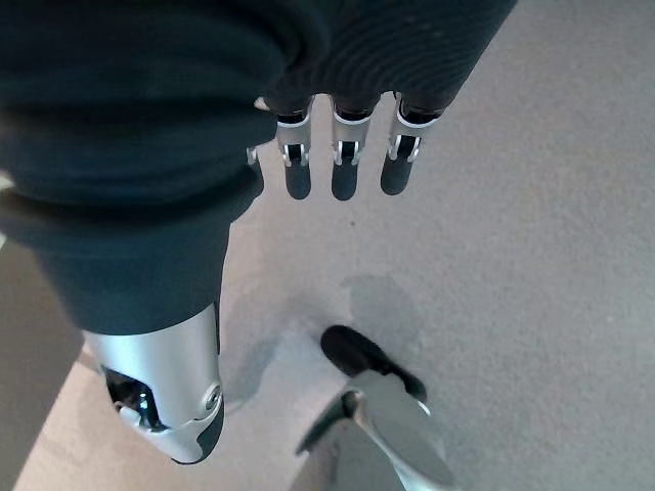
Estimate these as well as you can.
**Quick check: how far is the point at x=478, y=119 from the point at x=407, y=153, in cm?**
Around 51.0 centimeters.

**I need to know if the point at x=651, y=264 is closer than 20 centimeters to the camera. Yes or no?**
No.

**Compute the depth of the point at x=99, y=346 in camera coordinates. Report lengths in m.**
Around 0.088 meters.

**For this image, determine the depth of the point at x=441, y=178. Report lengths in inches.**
Around 22.3 inches.

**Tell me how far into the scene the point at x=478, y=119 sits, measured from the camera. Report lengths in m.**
Around 0.572 meters.

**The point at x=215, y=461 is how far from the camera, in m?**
Around 0.572 meters.

